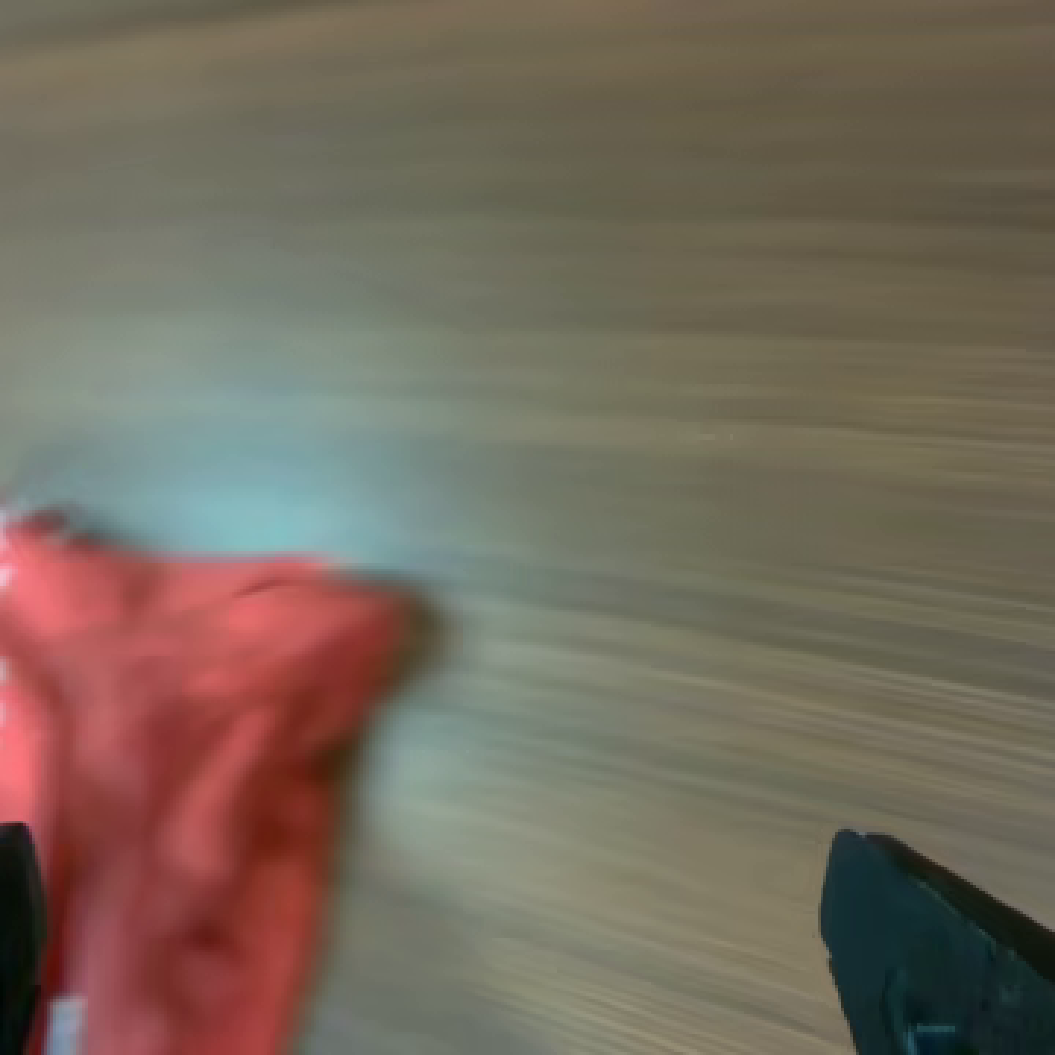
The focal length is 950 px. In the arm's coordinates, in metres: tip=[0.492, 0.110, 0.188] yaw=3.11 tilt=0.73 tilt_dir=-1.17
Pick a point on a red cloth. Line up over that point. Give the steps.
Red cloth: pixel (106, 693)
Spot straight below the gripper: (695, 785)
Offset right in the image ≈ -0.171 m
Offset up in the image ≈ 0.027 m
Image right, in the arm's axes = (cos(yaw), sin(yaw)) = (cos(3.11), sin(3.11)) = (-1.000, 0.032)
Image up, in the arm's axes = (-sin(yaw), cos(yaw)) = (-0.032, -1.000)
Move = offset right × image right + offset up × image up = -0.171 × (-1.000, 0.032) + 0.027 × (-0.032, -1.000) = (0.170, -0.032) m
Goal = tip + move = (0.492, 0.110) + (0.170, -0.032) = (0.662, 0.078) m
Length of the move = √(0.170² + (-0.032)²) = 0.173 m
Lined up already (within 0.02 m)? 0.173 ≥ 0.02, so no
